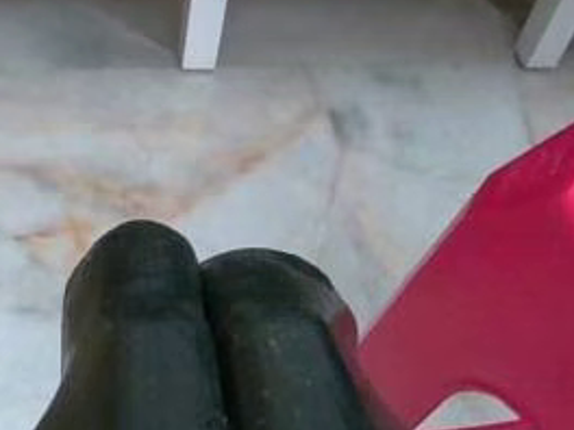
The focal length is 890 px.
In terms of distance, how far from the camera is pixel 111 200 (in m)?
0.82

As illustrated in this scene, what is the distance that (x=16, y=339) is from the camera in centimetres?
70.7

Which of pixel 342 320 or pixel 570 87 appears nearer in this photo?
pixel 342 320

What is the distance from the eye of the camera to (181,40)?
94.0 cm

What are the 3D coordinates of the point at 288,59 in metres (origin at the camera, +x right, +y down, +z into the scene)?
(-0.002, -0.173, 1.009)

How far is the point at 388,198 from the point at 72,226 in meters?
0.31

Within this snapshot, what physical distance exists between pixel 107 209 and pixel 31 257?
0.294 feet

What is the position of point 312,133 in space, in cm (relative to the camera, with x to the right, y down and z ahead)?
(2.2, -8.3, 93.7)

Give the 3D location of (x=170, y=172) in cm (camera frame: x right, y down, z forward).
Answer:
(-11.5, -4.1, 86.3)

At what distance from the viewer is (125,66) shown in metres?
0.95

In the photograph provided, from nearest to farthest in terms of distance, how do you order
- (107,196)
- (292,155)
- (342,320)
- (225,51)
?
(342,320)
(107,196)
(292,155)
(225,51)

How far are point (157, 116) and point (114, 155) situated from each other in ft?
0.24

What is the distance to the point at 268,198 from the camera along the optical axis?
86.5 centimetres

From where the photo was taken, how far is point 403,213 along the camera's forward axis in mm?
888

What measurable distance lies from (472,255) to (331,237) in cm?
52.9

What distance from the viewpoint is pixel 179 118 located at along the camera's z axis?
2.994ft

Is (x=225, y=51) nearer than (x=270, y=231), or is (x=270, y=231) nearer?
(x=270, y=231)

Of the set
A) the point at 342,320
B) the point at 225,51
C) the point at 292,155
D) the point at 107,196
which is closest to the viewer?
the point at 342,320

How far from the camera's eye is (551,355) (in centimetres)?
28.4

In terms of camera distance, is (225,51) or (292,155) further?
(225,51)

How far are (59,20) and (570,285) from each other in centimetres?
81.3

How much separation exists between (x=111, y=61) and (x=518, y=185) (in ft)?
2.33

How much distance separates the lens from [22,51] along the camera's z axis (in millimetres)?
931
